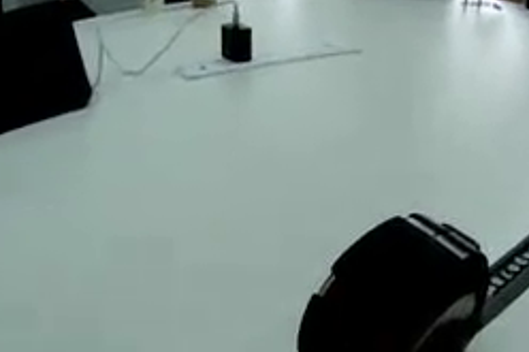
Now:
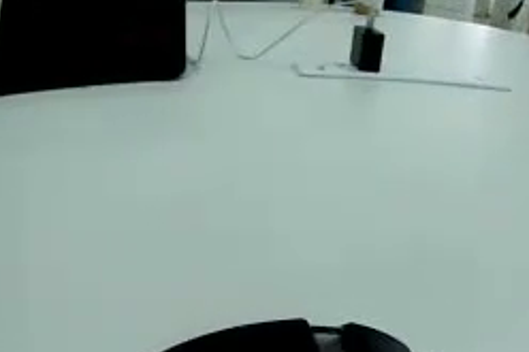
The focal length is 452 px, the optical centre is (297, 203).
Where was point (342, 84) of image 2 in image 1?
[224, 79]
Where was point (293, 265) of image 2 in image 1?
[280, 225]
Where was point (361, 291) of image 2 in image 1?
[335, 228]
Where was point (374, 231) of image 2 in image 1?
[319, 187]
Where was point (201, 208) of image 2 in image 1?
[185, 206]
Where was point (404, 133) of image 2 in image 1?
[296, 108]
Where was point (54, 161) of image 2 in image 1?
[27, 206]
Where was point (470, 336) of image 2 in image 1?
hidden
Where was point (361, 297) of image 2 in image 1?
[337, 232]
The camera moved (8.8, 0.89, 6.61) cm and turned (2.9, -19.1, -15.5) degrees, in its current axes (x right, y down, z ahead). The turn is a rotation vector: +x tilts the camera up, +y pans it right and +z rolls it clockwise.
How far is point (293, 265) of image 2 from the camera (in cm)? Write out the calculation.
Same point in image 1: (280, 225)
Lens distortion: small
Corrected for the turn = (280, 225) rotated by (-2.9, 19.1, 15.5) degrees = (424, 265)
Shift in x = 424 - 293 = 131 px
Pixels from centre = 424 - 297 = 127 px
Depth = (focal length * move right - pixels from centre * move ahead) / shift = (452 * 8.8 - 127 * 6.61) / 131 = (3977.6 - 839.47) / 131 = 3138.13 / 131 = 24.0 cm
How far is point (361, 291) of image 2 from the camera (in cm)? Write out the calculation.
Same point in image 1: (335, 228)
Lens distortion: small
Corrected for the turn = (335, 228) rotated by (-2.9, 19.1, 15.5) degrees = (483, 286)
Shift in x = 483 - 361 = 122 px
Pixels from centre = 483 - 297 = 186 px
Depth = (focal length * move right - pixels from centre * move ahead) / shift = (452 * 8.8 - 186 * 6.61) / 122 = (3977.6 - 1229.46) / 122 = 2748.14 / 122 = 22.5 cm
